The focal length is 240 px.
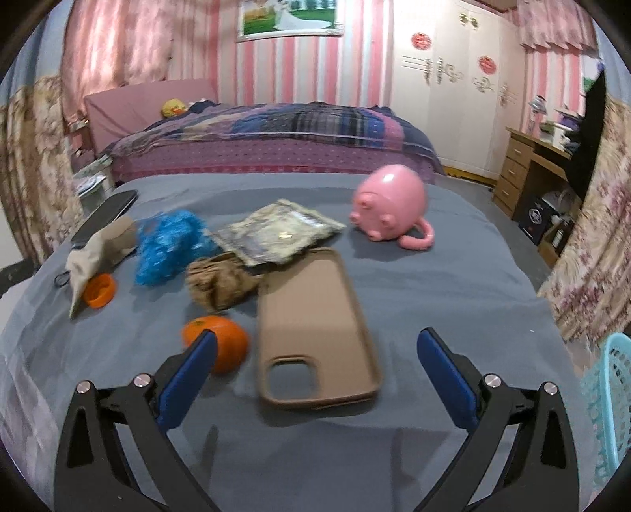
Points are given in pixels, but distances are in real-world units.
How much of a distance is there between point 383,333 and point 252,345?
3.77 inches

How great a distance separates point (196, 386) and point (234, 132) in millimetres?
1251

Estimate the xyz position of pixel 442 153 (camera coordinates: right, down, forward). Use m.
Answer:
(1.326, -1.106, 2.133)

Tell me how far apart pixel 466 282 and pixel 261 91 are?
3.258 metres

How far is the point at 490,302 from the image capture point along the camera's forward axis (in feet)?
0.614

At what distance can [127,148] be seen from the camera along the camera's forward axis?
1128 millimetres

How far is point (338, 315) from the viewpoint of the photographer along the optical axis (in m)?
0.180

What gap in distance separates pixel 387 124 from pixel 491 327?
3.651 ft

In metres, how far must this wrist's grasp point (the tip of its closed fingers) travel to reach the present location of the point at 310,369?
0.039

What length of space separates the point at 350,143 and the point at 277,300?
1000mm

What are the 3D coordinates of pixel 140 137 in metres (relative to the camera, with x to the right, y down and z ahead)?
(-1.174, -0.811, 1.160)

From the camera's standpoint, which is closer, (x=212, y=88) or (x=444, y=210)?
(x=444, y=210)

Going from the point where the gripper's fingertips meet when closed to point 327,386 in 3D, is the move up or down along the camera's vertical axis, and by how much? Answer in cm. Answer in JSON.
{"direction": "down", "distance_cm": 4.3}

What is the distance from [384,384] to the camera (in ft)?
0.451

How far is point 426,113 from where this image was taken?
6.299 feet

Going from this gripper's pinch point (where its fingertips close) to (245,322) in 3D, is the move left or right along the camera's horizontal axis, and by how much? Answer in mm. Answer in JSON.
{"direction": "left", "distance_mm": 55}

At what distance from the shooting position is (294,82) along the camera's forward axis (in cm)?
240.9

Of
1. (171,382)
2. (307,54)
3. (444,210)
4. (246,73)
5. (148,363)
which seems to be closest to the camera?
(171,382)

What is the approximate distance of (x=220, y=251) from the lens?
234 millimetres

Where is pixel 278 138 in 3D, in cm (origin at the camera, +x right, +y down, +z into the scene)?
(-17.9, -56.5, 103.5)

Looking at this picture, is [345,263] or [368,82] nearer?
[345,263]

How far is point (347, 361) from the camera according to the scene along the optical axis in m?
0.150

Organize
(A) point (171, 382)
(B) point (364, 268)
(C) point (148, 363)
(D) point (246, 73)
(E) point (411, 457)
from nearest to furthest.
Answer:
(A) point (171, 382), (E) point (411, 457), (C) point (148, 363), (B) point (364, 268), (D) point (246, 73)

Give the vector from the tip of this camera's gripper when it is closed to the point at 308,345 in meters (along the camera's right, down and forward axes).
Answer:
(-0.006, 0.023, 0.031)

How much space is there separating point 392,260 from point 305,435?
18.0 cm

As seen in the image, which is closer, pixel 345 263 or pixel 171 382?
pixel 171 382

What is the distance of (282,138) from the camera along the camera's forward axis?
1.034m
